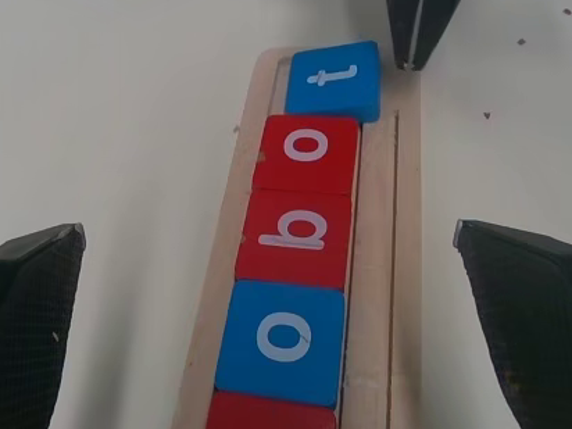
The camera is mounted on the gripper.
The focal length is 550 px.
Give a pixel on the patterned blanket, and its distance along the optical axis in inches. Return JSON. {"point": null, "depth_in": null}
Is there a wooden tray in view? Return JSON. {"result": true}
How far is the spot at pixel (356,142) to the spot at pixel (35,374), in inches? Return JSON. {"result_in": 4.2}
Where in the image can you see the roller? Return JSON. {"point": null}
